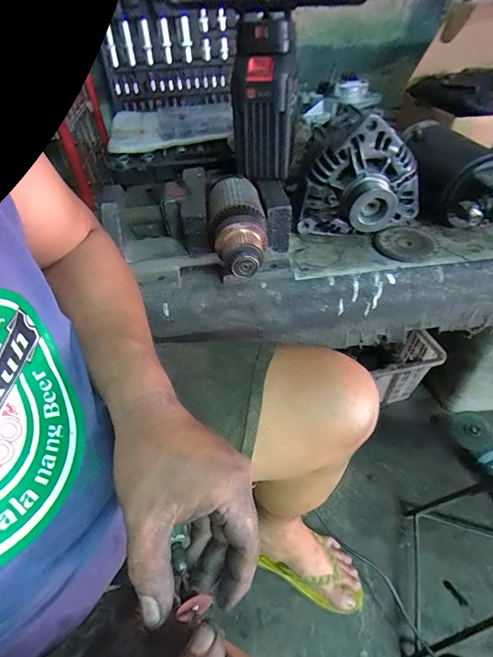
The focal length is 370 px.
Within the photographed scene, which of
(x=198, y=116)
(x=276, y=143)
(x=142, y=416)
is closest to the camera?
(x=142, y=416)

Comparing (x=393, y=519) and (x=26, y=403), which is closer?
(x=26, y=403)

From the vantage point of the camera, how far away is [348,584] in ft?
2.345

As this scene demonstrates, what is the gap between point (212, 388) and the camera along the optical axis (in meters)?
0.397

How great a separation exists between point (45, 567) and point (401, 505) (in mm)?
788

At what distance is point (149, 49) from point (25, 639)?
3.255ft

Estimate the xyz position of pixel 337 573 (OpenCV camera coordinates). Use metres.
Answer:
(0.175, 0.471, 0.715)

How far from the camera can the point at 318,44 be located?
89.9 centimetres

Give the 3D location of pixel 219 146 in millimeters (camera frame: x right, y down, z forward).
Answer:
(-55, -368, 749)

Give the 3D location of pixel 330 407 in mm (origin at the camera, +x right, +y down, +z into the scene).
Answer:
(82, 77, 364)

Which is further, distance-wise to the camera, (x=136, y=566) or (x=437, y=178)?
(x=437, y=178)

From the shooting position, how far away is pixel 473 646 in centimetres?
66.5

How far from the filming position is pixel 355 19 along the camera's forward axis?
778mm

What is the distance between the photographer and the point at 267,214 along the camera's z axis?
0.475 meters

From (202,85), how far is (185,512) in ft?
3.048

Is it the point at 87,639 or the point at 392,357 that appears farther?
the point at 392,357

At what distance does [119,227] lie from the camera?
487 millimetres

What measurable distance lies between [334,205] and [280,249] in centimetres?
10.2

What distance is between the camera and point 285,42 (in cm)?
41.4

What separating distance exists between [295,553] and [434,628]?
28.6 centimetres

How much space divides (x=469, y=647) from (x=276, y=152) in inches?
35.25

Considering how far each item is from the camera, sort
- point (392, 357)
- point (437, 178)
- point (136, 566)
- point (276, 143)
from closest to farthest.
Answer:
point (136, 566) < point (276, 143) < point (437, 178) < point (392, 357)

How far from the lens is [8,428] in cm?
25.6
